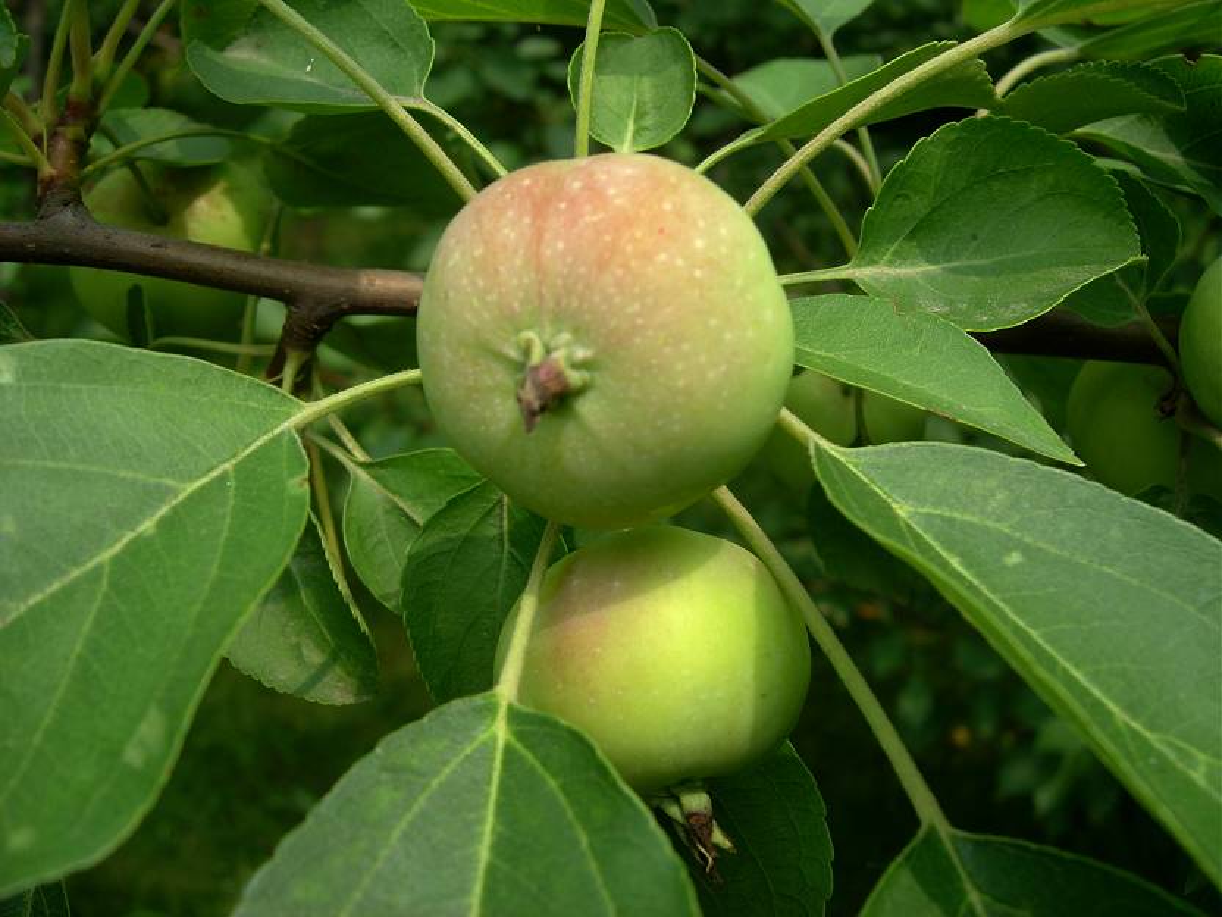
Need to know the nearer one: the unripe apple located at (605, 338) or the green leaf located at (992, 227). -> unripe apple
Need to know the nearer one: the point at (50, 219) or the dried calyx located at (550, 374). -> dried calyx located at (550, 374)
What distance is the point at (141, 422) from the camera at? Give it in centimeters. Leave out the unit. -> 28.2
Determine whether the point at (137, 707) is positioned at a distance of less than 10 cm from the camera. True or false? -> false
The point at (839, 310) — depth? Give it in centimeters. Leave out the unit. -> 30.1
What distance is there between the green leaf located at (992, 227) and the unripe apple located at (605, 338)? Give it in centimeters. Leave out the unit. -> 9.8
